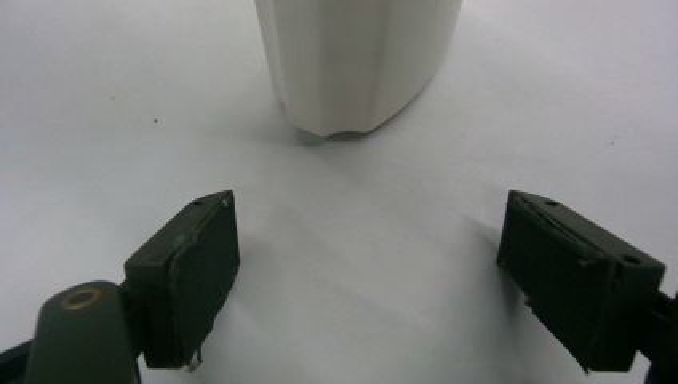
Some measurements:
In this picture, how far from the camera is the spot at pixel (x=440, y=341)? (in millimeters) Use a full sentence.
The spot at pixel (x=440, y=341) appears at a camera distance of 93 mm.
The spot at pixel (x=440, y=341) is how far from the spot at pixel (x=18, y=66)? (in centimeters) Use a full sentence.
The distance separating the spot at pixel (x=18, y=66) and the spot at pixel (x=440, y=341) is roughly 19.0 cm.
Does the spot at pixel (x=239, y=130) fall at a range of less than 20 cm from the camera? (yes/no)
Yes
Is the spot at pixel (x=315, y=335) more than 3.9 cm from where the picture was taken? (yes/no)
Yes
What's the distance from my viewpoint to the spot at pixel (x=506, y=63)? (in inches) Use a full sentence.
In this image, the depth of the spot at pixel (x=506, y=63) is roughly 5.5 in.
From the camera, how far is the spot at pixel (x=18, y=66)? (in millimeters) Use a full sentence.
From where the picture was taken, the spot at pixel (x=18, y=66) is about 142 mm away.
